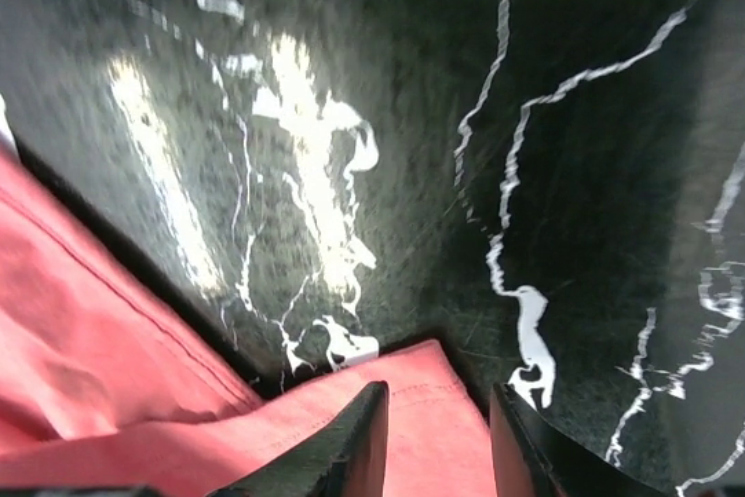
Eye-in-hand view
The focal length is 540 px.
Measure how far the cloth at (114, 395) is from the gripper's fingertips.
Approximately 12.3 cm.
